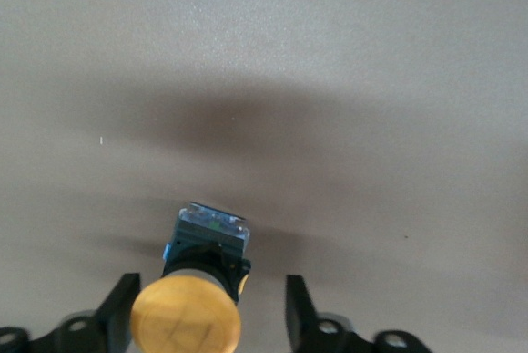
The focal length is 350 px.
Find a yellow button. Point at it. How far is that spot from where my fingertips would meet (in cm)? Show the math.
Where the fingertips would meet: at (215, 292), depth ≈ 16.4 cm
Yellow button: at (185, 317), depth ≈ 11.5 cm
Ahead = object depth − fingertip depth = 11.5 − 16.4 = -4.9 cm
Right of the fingertips ≈ -0.7 cm
Down from the fingertips ≈ -1.0 cm
Total distance = √(ahead² + right² + down²) = √((-4.9)² + (-0.7)² + (-1.0)²) = 5.0 cm
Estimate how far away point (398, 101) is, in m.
0.173
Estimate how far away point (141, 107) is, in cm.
17.9
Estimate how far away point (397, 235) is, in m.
0.190
